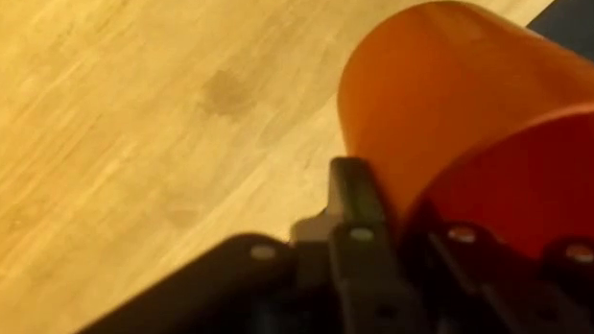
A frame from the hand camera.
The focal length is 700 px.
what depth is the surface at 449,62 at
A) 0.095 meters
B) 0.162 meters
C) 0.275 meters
B)

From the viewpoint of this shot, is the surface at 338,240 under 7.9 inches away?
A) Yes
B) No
A)

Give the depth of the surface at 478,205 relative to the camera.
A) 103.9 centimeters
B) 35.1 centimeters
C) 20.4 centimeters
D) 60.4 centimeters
C)

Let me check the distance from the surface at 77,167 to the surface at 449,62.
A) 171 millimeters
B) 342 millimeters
B)

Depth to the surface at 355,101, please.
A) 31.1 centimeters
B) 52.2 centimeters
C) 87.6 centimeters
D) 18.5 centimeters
D)

